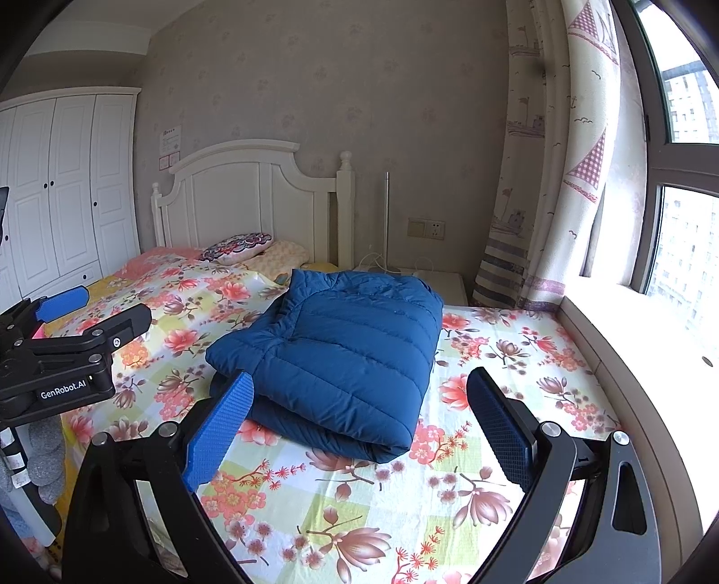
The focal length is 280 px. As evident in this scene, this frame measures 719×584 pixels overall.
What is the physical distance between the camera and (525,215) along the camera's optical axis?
80.5cm

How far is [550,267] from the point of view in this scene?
0.51 meters

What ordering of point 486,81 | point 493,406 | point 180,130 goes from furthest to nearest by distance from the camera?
point 180,130 → point 486,81 → point 493,406

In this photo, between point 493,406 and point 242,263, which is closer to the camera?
point 493,406

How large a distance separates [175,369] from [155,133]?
208.7cm

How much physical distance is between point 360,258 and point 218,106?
1290 mm

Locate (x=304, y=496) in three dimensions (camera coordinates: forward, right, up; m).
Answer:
(0.225, -0.058, -0.203)

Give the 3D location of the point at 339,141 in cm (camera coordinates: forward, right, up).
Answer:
(117.1, -10.3, 73.9)

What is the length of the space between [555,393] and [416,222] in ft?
3.40

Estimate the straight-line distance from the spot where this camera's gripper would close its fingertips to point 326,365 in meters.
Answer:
0.15

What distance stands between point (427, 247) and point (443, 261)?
0.10m

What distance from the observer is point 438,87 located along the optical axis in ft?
3.13

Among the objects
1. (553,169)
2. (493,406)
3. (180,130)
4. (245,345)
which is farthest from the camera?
(180,130)

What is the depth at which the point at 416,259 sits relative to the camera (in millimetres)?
1312

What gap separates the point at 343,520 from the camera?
20.1cm

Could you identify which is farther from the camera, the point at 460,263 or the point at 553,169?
the point at 460,263

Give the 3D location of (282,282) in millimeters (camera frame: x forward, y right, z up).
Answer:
(1147, -334, 61)

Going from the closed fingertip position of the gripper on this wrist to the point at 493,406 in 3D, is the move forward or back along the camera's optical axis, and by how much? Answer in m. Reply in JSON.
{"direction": "back", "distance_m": 0.042}

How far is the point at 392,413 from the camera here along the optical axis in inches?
9.62

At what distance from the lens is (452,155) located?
42.56 inches

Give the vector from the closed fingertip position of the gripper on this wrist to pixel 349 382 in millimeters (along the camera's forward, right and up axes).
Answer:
(130, -12, -45)

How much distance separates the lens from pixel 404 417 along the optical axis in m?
0.25

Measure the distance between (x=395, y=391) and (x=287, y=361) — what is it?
0.367ft

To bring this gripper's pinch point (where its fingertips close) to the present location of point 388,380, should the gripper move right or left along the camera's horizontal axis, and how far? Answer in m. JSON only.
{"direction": "right", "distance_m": 0.026}

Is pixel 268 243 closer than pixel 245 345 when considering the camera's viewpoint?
No

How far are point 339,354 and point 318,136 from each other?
124.6 cm

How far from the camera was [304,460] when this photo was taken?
0.27m
